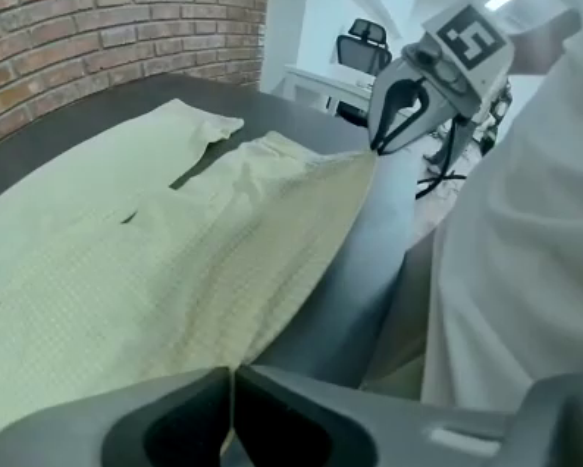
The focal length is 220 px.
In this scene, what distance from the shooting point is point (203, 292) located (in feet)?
0.509

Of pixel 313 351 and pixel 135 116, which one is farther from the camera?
pixel 135 116

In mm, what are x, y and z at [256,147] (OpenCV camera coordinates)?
(-47, -127, 316)

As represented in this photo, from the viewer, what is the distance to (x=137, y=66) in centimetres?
50.1

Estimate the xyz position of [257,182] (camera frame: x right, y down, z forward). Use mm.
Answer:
(-38, -61, 261)

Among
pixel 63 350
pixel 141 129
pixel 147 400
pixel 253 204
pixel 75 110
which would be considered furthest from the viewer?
pixel 75 110

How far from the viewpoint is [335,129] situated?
46.0 centimetres

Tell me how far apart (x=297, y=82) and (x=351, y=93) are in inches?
9.68

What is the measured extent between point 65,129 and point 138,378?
503mm

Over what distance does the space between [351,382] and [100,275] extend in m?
0.221

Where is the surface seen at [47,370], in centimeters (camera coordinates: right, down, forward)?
(-16.6, 9.6, 7.7)

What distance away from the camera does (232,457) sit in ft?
0.309

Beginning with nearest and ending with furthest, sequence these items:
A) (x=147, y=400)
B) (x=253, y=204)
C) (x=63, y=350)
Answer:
(x=147, y=400), (x=63, y=350), (x=253, y=204)

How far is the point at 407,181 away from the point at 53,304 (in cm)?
50.1

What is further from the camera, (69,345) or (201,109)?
(201,109)

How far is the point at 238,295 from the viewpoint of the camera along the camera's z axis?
6.34 inches

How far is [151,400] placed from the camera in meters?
0.052

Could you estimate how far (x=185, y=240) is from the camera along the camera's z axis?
0.182 m

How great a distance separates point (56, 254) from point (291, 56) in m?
1.247

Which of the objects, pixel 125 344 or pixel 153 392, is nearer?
pixel 153 392

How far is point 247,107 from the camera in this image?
17.64 inches

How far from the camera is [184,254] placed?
0.172 metres

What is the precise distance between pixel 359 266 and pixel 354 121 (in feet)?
6.408
